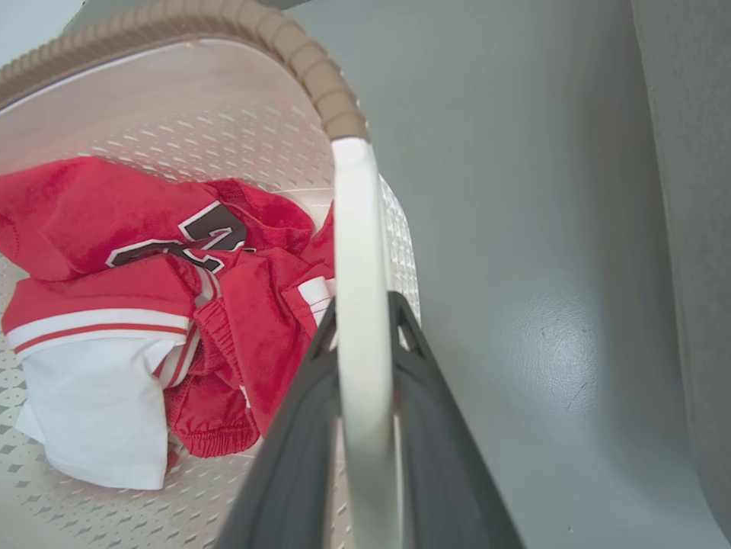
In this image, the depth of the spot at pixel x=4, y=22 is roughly 24 inches.
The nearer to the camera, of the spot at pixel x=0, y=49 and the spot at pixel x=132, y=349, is the spot at pixel x=132, y=349.
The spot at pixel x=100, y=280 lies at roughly 8 inches from the camera.
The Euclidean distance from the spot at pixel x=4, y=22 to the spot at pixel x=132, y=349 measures 32 inches.
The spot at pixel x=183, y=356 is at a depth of 9 inches.
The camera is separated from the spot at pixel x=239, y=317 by 8 inches.
